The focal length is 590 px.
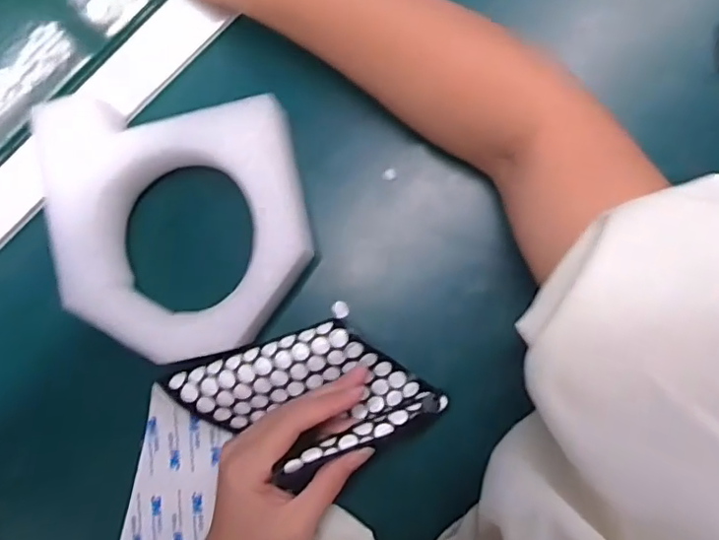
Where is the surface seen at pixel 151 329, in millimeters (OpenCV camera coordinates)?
(-123, 35, 350)

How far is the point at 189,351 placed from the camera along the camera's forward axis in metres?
0.341

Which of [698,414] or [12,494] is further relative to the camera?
[12,494]

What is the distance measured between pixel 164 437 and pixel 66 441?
10.5 centimetres

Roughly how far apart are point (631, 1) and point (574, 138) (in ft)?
0.594

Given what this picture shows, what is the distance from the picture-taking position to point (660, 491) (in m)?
0.192

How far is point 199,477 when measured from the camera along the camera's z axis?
0.375 metres

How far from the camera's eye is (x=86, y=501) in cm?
43.7

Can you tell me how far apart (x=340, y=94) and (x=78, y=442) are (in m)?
0.313

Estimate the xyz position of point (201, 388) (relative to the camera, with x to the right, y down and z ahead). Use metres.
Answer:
(-0.093, 0.070, 0.348)

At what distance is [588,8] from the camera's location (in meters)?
0.412

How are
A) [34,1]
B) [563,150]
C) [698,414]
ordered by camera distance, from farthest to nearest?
[34,1] → [563,150] → [698,414]

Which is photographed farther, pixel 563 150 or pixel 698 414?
pixel 563 150

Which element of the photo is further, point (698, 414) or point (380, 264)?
point (380, 264)

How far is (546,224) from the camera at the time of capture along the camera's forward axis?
0.981ft

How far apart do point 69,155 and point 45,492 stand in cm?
24.9

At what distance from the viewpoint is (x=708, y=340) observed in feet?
0.636

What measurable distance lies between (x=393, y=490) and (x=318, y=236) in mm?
164

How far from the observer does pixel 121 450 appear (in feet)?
1.455

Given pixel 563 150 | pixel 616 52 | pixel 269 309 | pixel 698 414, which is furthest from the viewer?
pixel 616 52

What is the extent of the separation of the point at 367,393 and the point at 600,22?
0.300 m

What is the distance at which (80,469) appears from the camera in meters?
0.435

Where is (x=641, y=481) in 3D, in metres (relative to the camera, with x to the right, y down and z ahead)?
(0.094, 0.070, 0.197)
